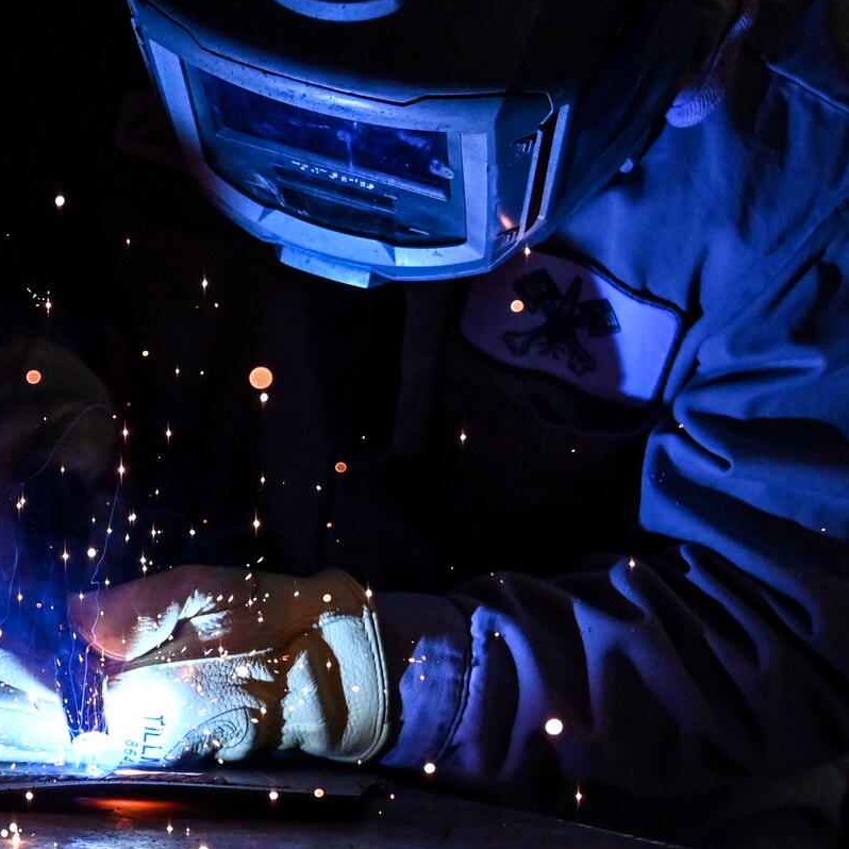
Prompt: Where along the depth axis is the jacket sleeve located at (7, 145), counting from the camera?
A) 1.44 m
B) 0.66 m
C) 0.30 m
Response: A

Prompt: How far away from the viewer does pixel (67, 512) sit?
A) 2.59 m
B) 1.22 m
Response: B

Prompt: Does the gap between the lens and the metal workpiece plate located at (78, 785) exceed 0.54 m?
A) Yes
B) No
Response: A

